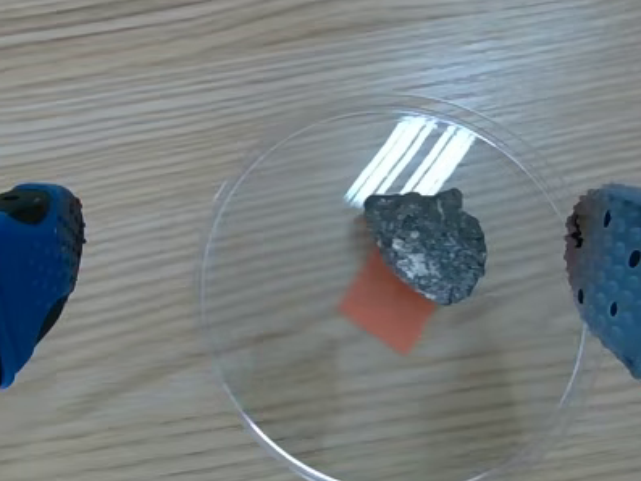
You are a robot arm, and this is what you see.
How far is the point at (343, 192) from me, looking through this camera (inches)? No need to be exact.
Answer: about 6 in
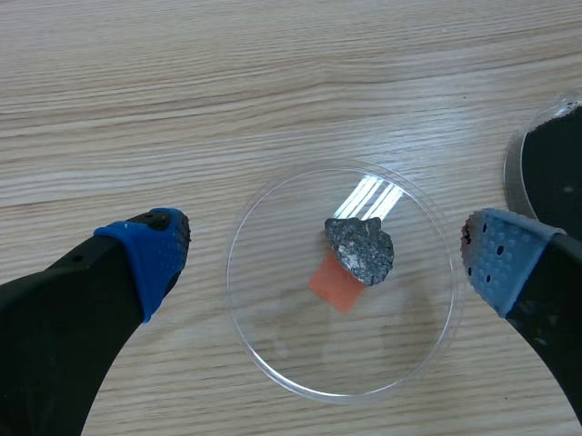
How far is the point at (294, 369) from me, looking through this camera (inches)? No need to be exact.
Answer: about 6 in
